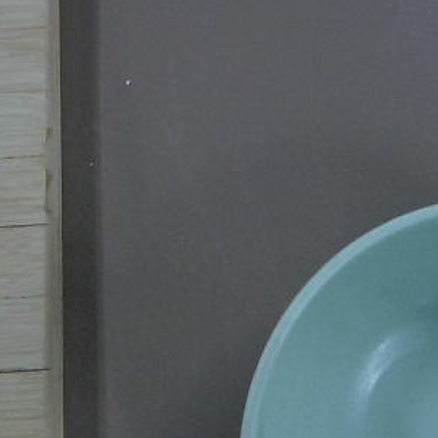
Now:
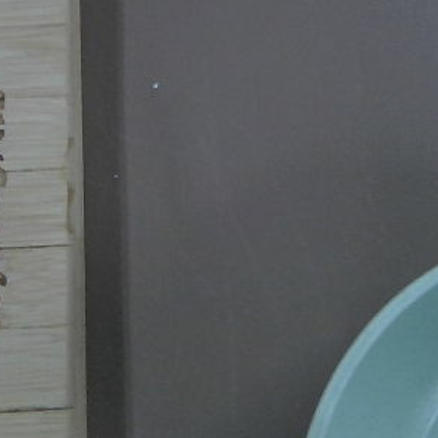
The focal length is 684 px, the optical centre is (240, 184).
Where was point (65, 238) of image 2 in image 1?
[43, 218]
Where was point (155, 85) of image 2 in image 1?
[127, 82]
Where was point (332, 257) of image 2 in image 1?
[287, 237]
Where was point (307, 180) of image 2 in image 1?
[265, 167]
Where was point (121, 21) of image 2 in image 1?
[97, 24]
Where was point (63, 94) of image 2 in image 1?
[43, 89]
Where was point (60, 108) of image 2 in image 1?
[40, 101]
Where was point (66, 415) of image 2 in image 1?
[44, 375]
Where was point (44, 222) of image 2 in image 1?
[25, 204]
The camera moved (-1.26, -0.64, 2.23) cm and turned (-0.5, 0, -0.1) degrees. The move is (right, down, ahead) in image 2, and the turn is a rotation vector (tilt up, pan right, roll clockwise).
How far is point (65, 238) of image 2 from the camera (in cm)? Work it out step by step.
In image 1: (43, 218)
Lens distortion: small
Without the rotation = (43, 218) rotated by (0.5, 0, 0.1) degrees = (43, 212)
Disparity in y = 212 - 238 = -26 px
Pixels from centre = 212 - 184 = 28 px
Depth = (focal length * move down - pixels from centre * move ahead) / disparity = (684 * (-0.64) - 28 * 2.23) / (-26) = (-437.76 - 62.44) / (-26) = -500.2 / (-26) = 19.2 cm
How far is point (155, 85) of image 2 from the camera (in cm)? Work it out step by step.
In image 1: (127, 82)
Lens distortion: small
Without the rotation = (127, 82) rotated by (0.5, 0, 0.1) degrees = (127, 76)
Disparity in x = 127 - 155 = -28 px
Pixels from centre = 127 - 240 = -113 px
Depth = (focal length * move right - pixels from centre * move ahead) / disparity = (684 * (-1.26) - (-113) * 2.23) / (-28) = (-861.84 - (-251.99)) / (-28) = -609.85 / (-28) = 21.8 cm
